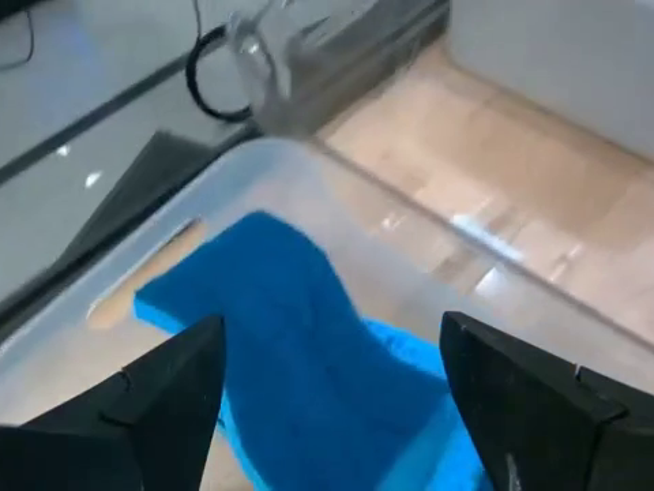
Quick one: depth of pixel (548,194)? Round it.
26 cm.
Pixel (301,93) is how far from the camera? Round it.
25 cm.
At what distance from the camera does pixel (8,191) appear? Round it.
128 cm.
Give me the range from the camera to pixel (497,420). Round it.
8 cm.
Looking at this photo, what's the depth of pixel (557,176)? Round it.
27 cm.
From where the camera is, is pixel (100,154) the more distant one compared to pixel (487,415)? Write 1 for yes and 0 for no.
1
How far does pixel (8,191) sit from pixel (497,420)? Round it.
158 cm.
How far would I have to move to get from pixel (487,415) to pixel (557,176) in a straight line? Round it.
22 cm.
